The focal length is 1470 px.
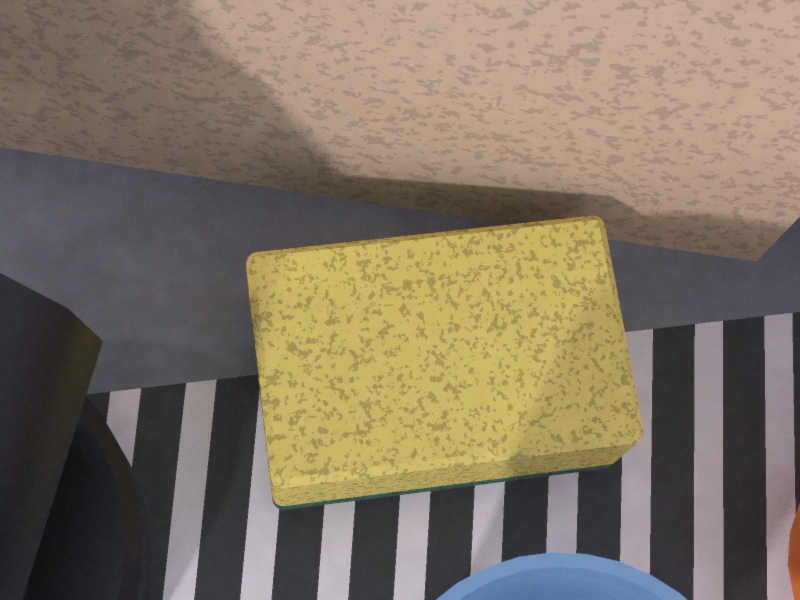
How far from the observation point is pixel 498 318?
38.3 cm

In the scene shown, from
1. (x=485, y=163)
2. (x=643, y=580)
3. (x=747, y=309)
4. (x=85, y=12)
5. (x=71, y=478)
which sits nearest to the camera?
(x=643, y=580)

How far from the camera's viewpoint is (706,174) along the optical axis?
38.0cm

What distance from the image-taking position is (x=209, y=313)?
419 millimetres

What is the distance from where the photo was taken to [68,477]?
0.368 m

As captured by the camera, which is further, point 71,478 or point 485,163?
point 485,163

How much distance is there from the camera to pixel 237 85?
0.367 m

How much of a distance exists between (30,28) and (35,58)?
0.017 m

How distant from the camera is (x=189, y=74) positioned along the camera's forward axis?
364 millimetres

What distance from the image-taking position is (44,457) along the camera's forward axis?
298mm

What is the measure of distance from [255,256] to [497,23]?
0.331 feet

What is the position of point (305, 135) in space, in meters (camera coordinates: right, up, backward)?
(-0.025, 0.044, -0.391)

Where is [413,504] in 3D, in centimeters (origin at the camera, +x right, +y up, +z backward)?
(0.4, -5.7, -40.8)

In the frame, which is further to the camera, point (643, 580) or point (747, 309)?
point (747, 309)

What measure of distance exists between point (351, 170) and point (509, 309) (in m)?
0.063

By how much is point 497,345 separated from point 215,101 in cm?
9.6

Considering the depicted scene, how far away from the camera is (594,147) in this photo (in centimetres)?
37.3

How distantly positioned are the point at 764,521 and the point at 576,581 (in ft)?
0.382

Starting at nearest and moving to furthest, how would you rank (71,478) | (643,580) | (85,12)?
(643,580) < (85,12) < (71,478)

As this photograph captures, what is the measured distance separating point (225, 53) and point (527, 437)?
122 millimetres

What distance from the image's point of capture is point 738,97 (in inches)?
13.24

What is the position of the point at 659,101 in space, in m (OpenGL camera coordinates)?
(0.061, 0.047, -0.344)
